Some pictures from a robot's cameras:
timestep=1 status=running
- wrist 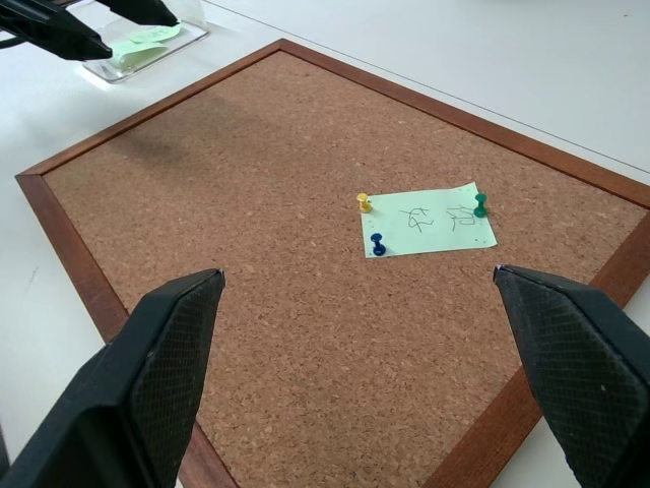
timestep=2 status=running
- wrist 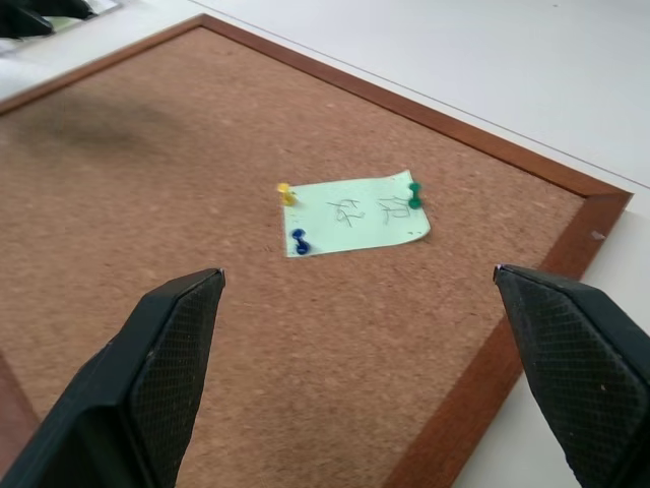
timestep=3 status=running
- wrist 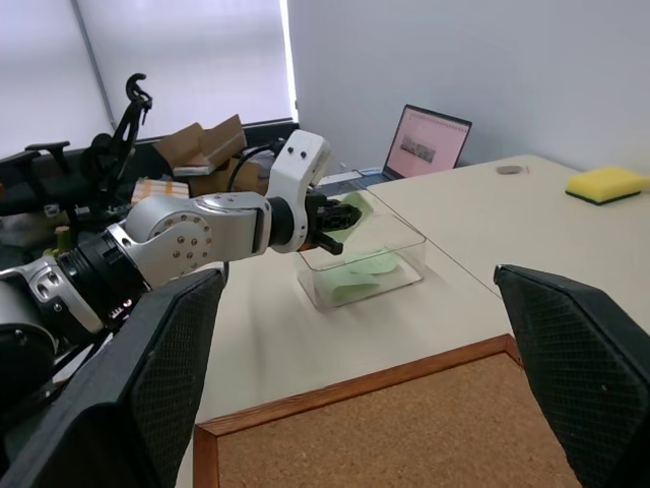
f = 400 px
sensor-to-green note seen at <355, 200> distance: 0.466m
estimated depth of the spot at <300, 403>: 0.334m
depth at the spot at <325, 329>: 0.433m
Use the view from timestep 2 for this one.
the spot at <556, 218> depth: 0.208m
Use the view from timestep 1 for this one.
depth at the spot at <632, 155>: 0.264m
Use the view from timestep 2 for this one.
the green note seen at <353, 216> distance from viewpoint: 0.216m
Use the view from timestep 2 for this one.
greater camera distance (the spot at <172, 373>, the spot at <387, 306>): The spot at <387, 306>
